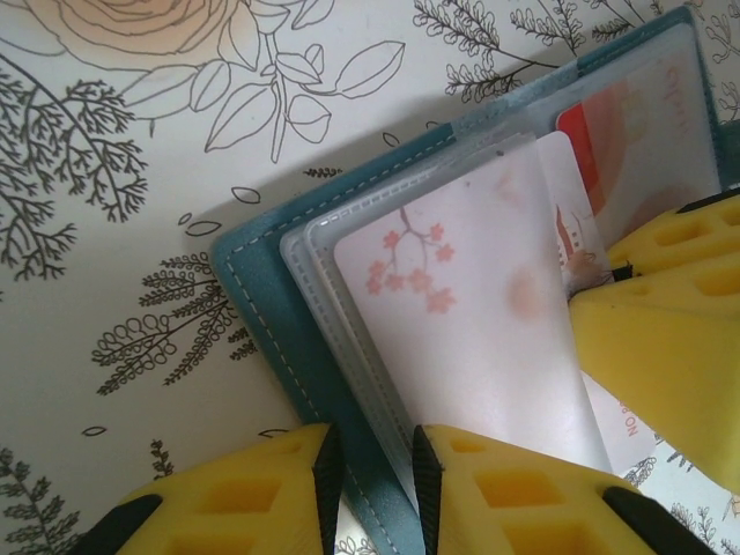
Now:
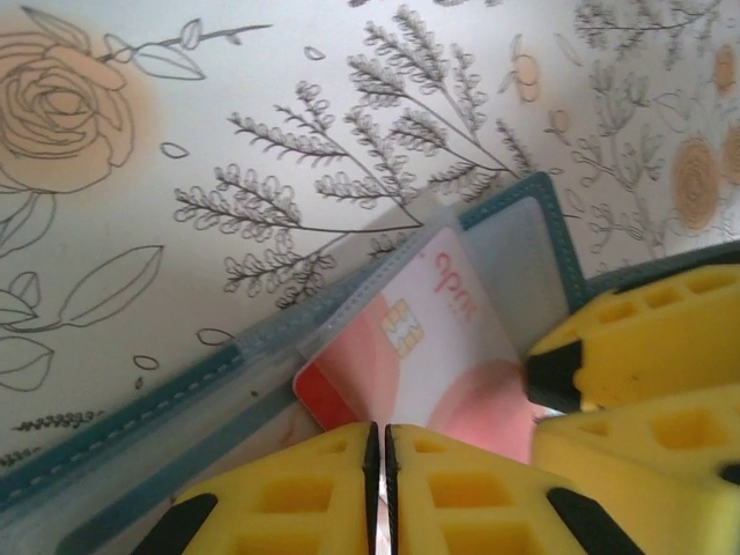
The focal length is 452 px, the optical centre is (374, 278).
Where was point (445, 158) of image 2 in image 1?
[605, 13]
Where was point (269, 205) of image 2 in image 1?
[478, 26]
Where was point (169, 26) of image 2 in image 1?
out of view
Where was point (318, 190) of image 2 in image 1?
[512, 21]
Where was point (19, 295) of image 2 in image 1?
[310, 62]
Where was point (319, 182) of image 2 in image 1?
[513, 14]
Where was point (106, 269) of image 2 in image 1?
[367, 54]
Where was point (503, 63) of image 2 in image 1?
out of view
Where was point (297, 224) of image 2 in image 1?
[497, 47]
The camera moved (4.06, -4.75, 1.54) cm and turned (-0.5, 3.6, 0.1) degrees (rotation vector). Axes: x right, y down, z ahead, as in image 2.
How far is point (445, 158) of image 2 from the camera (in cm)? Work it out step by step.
Same point in image 1: (605, 13)
Lens distortion: small
Without the rotation = (605, 13) rotated by (0.5, -3.6, -0.1) degrees = (571, 15)
Parallax in y = 15 - 158 = -143 px
Pixels from centre = 15 - 278 = -263 px
Depth = (focal length × move down - pixels from centre × move ahead) / parallax = (452 × (-4.75) - (-263) × 1.54) / (-143) = (-2147 - (-405.02)) / (-143) = -1741.98 / (-143) = 12.2 cm
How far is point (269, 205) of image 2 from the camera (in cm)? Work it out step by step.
Same point in image 1: (478, 26)
Lens distortion: small
Without the rotation = (478, 26) rotated by (0.5, -3.6, -0.1) degrees = (448, 24)
Parallax in y = 24 - 205 = -181 px
Pixels from centre = 24 - 278 = -254 px
Depth = (focal length × move down - pixels from centre × move ahead) / parallax = (452 × (-4.75) - (-254) × 1.54) / (-181) = (-2147 - (-391.16)) / (-181) = -1755.84 / (-181) = 9.7 cm
